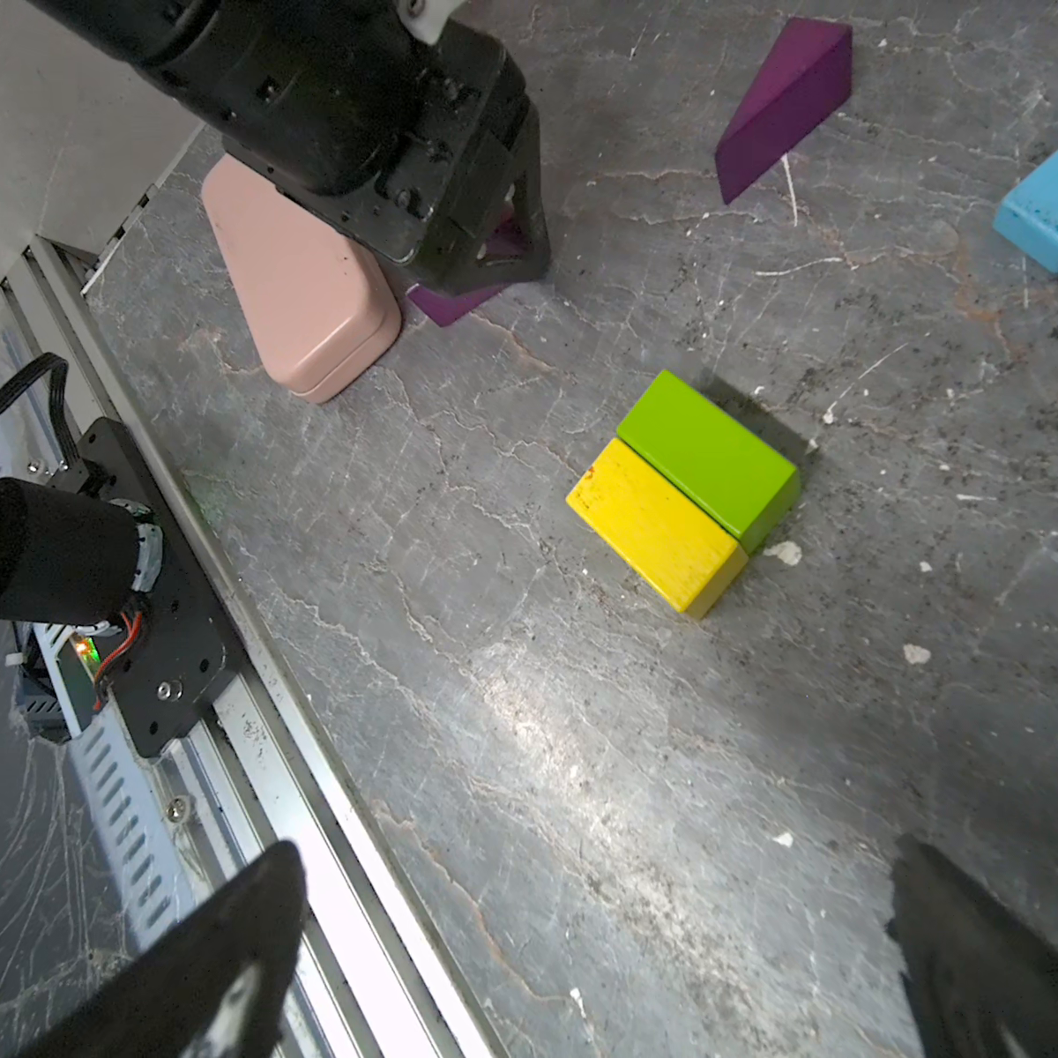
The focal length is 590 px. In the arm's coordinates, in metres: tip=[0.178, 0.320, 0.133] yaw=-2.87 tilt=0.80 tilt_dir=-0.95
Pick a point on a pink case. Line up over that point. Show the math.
Pink case: pixel (299, 275)
Where the gripper would land: (731, 785)
Gap right in the image ≈ -0.198 m
Gap up in the image ≈ 0.218 m
Image right, in the arm's axes = (cos(yaw), sin(yaw)) = (cos(-2.87), sin(-2.87)) = (-0.963, -0.268)
Image up, in the arm's axes = (-sin(yaw), cos(yaw)) = (0.268, -0.963)
Move = gap right × image right + gap up × image up = -0.198 × (-0.963, -0.268) + 0.218 × (0.268, -0.963) = (0.249, -0.157) m
Target = tip + move = (0.178, 0.320) + (0.249, -0.157) = (0.427, 0.163) m
Distance to move = √(0.249² + (-0.157)²) = 0.294 m
Lined up already (within 0.02 m)? 0.294 ≥ 0.02, so no
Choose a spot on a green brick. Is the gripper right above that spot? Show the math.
Green brick: pixel (700, 460)
Where the gripper would land: (731, 785)
Gap right in the image ≈ 0.000 m
Gap up in the image ≈ 0.100 m
Image right, in the arm's axes = (cos(yaw), sin(yaw)) = (cos(-2.87), sin(-2.87)) = (-0.963, -0.268)
Image up, in the arm's axes = (-sin(yaw), cos(yaw)) = (0.268, -0.963)
Move = gap right × image right + gap up × image up = 0.000 × (-0.963, -0.268) + 0.100 × (0.268, -0.963) = (0.027, -0.096) m
Target = tip + move = (0.178, 0.320) + (0.027, -0.096) = (0.205, 0.224) m
Distance to move = √(0.027² + (-0.096)²) = 0.100 m
Lined up (within 0.02 m)? 0.100 ≥ 0.02, so no
